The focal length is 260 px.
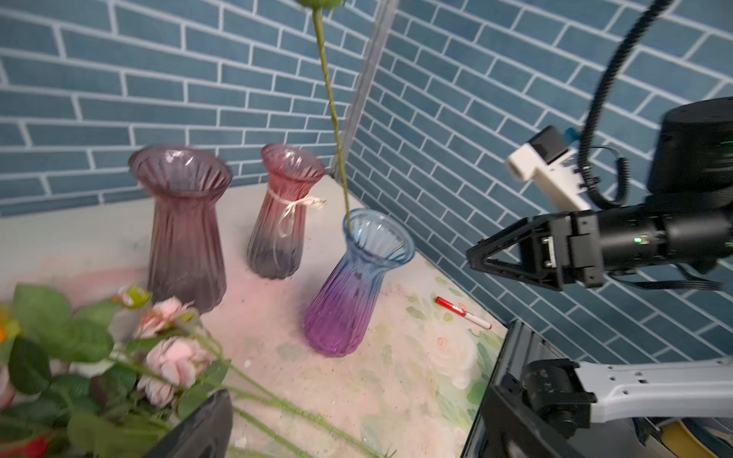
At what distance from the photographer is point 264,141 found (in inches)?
26.84

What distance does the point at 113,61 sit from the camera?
40.0 cm

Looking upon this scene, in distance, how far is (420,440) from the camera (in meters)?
0.39

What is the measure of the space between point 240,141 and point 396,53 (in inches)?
19.27

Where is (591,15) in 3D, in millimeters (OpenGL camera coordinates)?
(435, 407, -478)

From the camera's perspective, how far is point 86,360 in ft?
0.91

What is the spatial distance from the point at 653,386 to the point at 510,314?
1.297ft

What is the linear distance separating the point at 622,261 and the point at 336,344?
0.35 meters

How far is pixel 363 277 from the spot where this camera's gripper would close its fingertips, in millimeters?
249

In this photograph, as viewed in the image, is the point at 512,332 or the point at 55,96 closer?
the point at 55,96

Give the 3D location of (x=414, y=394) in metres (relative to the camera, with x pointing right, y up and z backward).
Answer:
(0.099, -0.232, -0.441)

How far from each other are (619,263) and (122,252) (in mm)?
658

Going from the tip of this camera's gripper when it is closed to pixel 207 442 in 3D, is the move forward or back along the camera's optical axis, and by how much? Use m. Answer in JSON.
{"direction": "back", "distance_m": 0.018}

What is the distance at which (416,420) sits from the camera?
0.41 metres

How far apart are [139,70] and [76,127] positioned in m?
0.13

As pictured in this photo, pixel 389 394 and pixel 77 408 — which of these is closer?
pixel 77 408

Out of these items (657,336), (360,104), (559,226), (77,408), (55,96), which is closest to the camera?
(559,226)

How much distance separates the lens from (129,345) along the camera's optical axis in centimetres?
30.0

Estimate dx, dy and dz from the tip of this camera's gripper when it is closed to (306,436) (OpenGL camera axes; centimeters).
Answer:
(-6.6, -18.2, -24.9)

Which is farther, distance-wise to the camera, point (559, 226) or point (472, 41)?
point (472, 41)

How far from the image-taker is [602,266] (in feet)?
0.72

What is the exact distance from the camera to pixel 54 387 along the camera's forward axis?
0.803 ft

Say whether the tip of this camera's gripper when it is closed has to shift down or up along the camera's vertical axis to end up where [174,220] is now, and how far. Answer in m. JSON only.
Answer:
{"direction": "up", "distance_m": 0.084}

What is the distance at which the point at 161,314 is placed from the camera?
1.063 ft

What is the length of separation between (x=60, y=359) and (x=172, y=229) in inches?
6.53

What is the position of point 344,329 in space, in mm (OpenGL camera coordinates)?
(-18, -112, -389)

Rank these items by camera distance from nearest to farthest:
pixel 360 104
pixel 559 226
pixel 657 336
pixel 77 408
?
pixel 559 226, pixel 77 408, pixel 657 336, pixel 360 104
